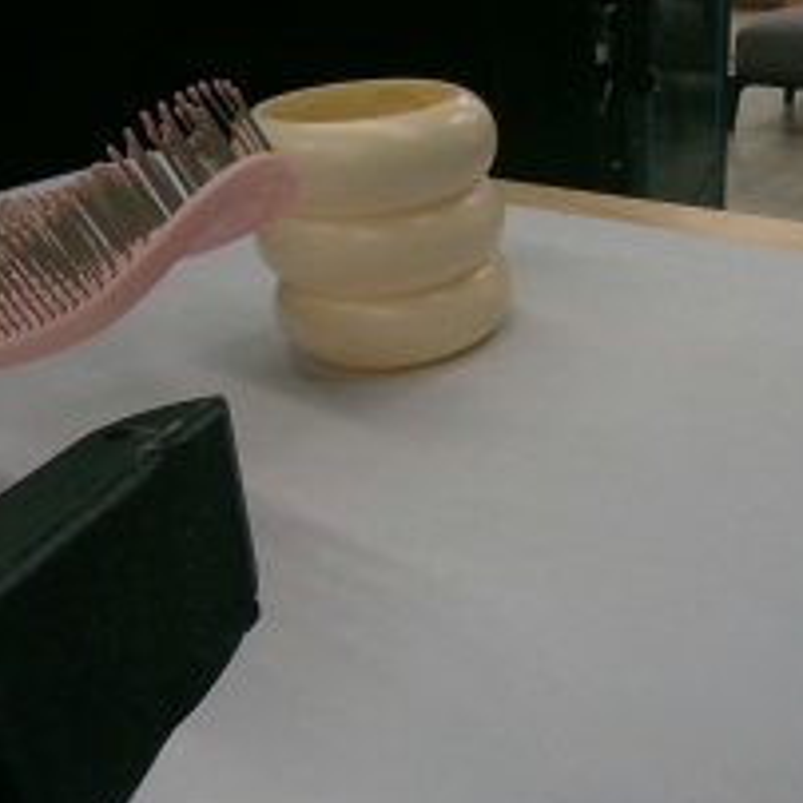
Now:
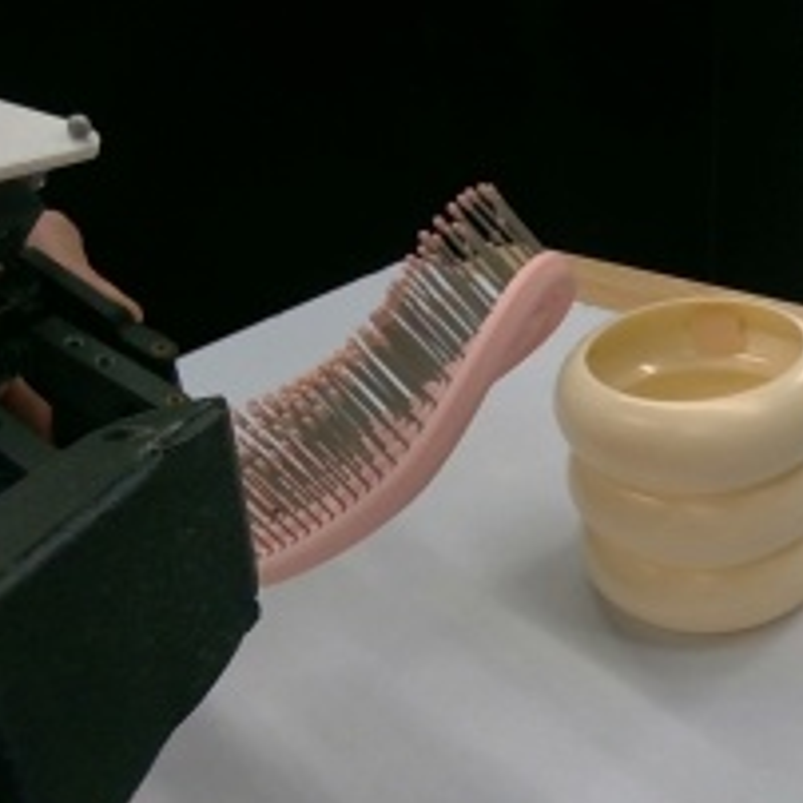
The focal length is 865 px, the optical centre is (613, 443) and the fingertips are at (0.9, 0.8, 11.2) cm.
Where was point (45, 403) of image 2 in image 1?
out of view
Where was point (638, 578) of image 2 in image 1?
[319, 319]
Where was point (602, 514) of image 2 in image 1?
[290, 261]
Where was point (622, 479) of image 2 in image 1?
[291, 207]
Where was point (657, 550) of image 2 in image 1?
[333, 282]
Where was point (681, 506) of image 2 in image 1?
[349, 231]
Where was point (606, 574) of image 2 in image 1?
[295, 325]
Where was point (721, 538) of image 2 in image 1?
[387, 262]
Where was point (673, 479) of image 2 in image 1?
[338, 195]
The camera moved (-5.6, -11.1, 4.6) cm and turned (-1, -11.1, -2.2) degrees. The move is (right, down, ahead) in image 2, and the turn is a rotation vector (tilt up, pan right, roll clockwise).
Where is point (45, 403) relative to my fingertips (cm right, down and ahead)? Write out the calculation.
Same point in image 1: out of view, so can't triangulate
Depth ≈ 25.4 cm
Right of the camera = (x - centre x) × depth / focal length = (45 - 613) × 25.4 / 865 = -16.7 cm
Down from the camera = (y - centre y) × depth / focal length = (403 - 443) × 25.4 / 865 = -1.2 cm
From the fingertips = (right, down, depth) - fingertips = (-16.7, -1.2, 25.4) - (0.9, 0.8, 11.2) = (-17.6, -2.0, 14.2) cm
Would the fingertips close on that exact spot? no
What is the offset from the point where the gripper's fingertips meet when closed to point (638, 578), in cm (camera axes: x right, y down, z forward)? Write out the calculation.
Same point in image 1: (319, 319)
Lens distortion: small
Corrected for the turn = (319, 319) rotated by (1, 11.1, 2.2) degrees = (501, 302)
Disparity in y = 302 - 578 = -276 px
Pixels from centre = 302 - 443 = -141 px
Depth = (focal length × move down - pixels from centre × move ahead) / disparity = (865 × (-11.1) - (-141) × 4.6) / (-276) = (-9601.5 - (-648.6)) / (-276) = -8952.9 / (-276) = 32.4 cm
Right of the camera = (x - centre x) × depth / focal length = (638 - 613) × 32.4 / 865 = 0.9 cm
Down from the camera = (y - centre y) × depth / focal length = (578 - 443) × 32.4 / 865 = 5.1 cm
From the fingertips = (right, down, depth) - fingertips = (0.9, 5.1, 32.4) - (0.9, 0.8, 11.2) = (0.0, 4.3, 21.2) cm
Would the fingertips close on that exact spot? no
